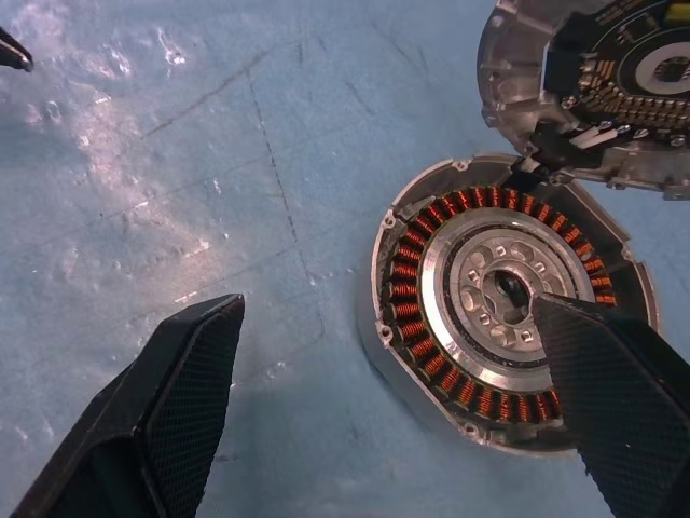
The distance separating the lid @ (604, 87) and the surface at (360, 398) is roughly 12.0 centimeters.
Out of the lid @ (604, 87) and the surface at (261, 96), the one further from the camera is the surface at (261, 96).
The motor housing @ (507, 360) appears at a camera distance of 13.5 centimeters.
